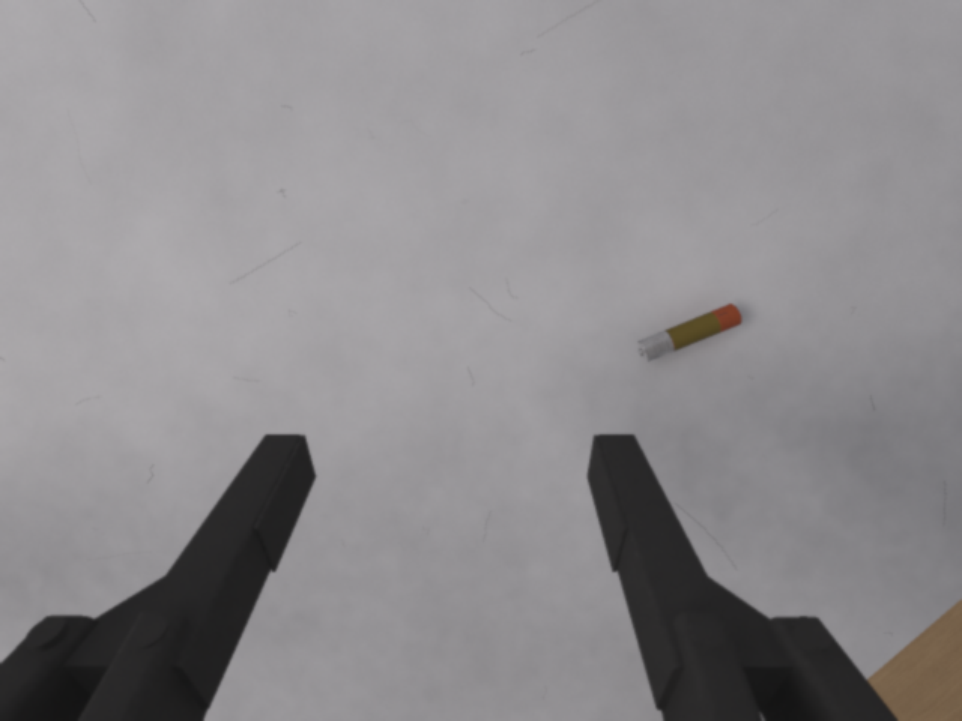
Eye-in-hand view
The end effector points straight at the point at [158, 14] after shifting 130 millimeters to the left and 104 millimeters up.
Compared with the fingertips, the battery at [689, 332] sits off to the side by 99 millimeters to the right.
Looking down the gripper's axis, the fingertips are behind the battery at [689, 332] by 94 millimeters.
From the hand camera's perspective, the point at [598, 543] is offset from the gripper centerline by 118 millimeters down.
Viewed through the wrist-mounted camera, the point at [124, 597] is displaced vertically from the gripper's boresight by 151 millimeters down.
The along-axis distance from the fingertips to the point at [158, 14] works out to 158 millimeters.
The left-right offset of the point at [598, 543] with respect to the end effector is 67 millimeters to the right.
